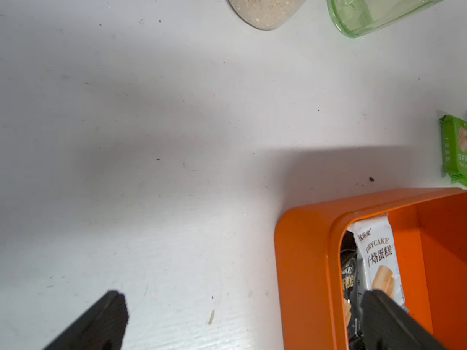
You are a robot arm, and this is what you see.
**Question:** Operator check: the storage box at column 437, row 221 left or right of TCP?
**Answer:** right

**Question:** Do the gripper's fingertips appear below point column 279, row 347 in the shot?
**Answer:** no

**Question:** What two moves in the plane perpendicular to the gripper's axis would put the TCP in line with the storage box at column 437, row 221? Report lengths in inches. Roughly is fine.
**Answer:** right 8 in, down 3 in

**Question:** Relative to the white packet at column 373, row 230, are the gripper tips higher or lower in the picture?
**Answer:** lower

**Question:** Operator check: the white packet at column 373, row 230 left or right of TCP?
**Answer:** right

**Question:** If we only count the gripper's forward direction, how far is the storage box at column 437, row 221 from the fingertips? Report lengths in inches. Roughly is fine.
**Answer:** roughly 6 in

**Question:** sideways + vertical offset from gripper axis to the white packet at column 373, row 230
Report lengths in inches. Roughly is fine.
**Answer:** right 4 in, down 2 in

